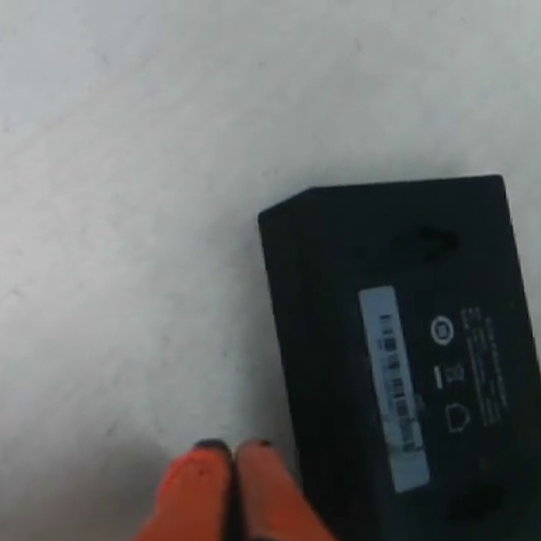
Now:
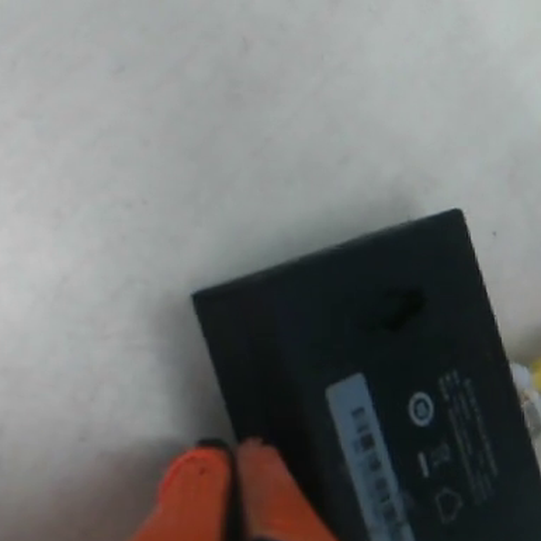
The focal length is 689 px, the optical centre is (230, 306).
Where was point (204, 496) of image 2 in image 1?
on the gripper
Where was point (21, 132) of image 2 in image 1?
[181, 117]
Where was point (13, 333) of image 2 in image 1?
[172, 269]
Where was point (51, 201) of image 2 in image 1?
[201, 170]
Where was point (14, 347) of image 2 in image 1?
[173, 280]
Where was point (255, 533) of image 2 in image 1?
on the gripper
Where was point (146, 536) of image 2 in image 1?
on the gripper
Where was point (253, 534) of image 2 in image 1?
on the gripper
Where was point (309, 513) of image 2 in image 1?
on the gripper
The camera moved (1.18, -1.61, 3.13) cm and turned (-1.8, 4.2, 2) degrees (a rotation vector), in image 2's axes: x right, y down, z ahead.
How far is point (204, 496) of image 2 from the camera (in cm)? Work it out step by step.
In image 1: it moves with the camera, so can't triangulate
Estimated depth ≈ 9.4 cm
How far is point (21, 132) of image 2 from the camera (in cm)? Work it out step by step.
In image 1: (181, 117)
Lens distortion: small
With the camera's turn undone = (181, 117) rotated by (1.8, -4.2, -2) degrees = (122, 95)
Shift in x = 122 - 21 = 101 px
Pixels from centre = 122 - 230 = -108 px
Depth = (focal length × move right - pixels from centre × move ahead) / shift = (689 × 1.18 - (-108) × 3.13) / 101 = (813.02 - (-338.04)) / 101 = 1151.06 / 101 = 11.4 cm
